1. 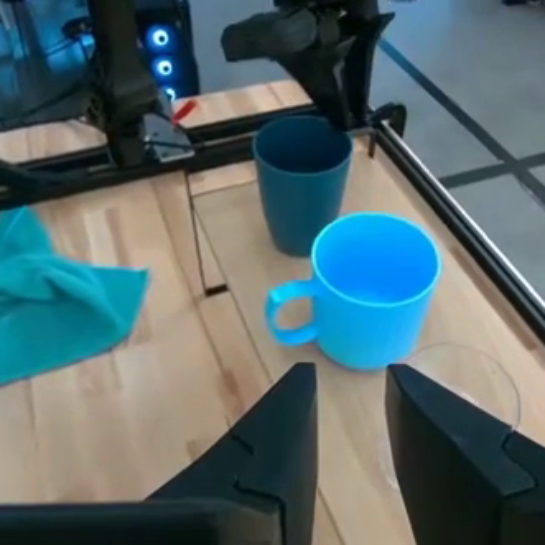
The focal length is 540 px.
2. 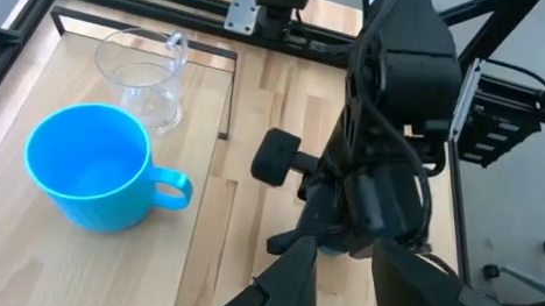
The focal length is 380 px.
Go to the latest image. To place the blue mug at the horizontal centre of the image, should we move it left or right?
right
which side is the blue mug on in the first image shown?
right
